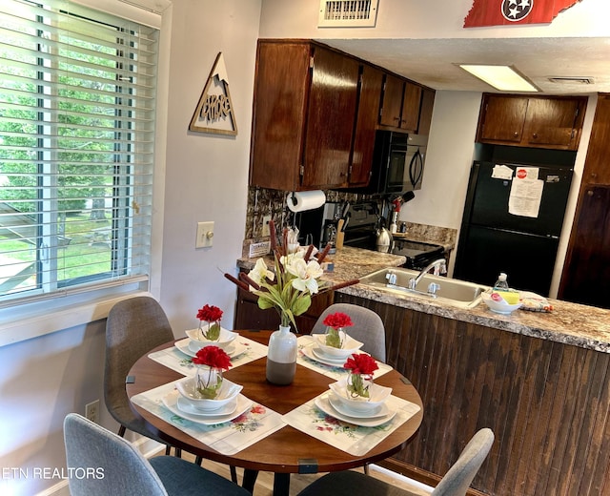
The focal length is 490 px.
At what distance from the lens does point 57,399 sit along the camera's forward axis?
1994mm

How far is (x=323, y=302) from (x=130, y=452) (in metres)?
1.64

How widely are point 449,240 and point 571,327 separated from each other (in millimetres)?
2266

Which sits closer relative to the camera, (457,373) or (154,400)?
(154,400)

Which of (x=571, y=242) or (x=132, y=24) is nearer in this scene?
(x=132, y=24)

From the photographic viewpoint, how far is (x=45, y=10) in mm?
1735

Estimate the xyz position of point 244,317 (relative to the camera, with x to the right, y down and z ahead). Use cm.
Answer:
(-36, 41, 291)

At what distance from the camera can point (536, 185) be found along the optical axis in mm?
3871

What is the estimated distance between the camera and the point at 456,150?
432cm

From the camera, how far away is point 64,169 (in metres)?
1.91

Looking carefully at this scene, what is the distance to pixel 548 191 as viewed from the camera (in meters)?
3.83

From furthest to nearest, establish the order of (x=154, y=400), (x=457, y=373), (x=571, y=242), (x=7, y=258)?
(x=571, y=242)
(x=457, y=373)
(x=7, y=258)
(x=154, y=400)

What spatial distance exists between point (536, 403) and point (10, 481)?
7.22 ft

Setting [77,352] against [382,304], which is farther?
[382,304]

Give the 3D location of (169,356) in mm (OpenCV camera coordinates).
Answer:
(-505, 402, 1830)

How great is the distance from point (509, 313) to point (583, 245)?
6.18 ft

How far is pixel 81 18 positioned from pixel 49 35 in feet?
0.52

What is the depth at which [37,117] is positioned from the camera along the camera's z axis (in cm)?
181

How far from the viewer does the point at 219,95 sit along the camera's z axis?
98.0 inches

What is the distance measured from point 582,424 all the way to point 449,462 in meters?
0.64

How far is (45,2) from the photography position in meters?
1.74

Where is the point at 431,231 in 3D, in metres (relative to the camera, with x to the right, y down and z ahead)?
(1.16, -0.15, 4.54)

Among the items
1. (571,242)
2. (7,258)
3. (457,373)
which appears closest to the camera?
(7,258)
